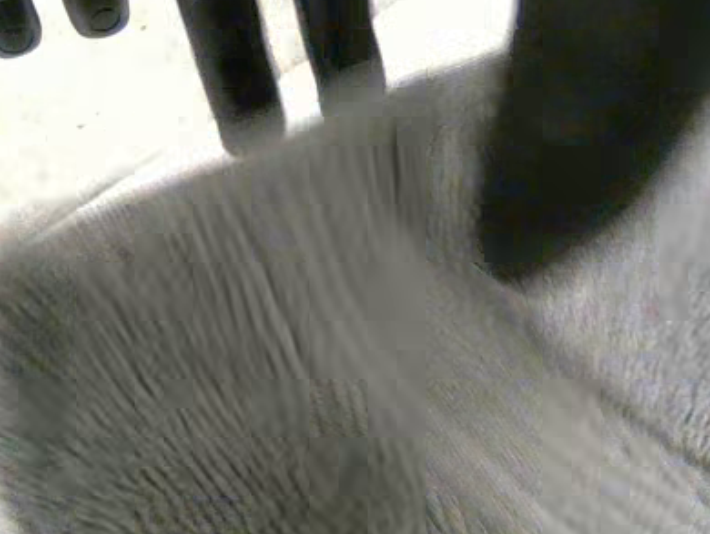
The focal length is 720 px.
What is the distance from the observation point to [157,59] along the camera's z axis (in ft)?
1.754

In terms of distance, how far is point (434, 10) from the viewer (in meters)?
0.549

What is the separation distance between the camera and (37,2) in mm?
480

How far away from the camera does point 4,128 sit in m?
0.487

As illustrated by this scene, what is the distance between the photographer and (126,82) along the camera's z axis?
1.726 feet

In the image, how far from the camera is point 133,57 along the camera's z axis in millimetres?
525

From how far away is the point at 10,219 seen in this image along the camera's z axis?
0.502 m
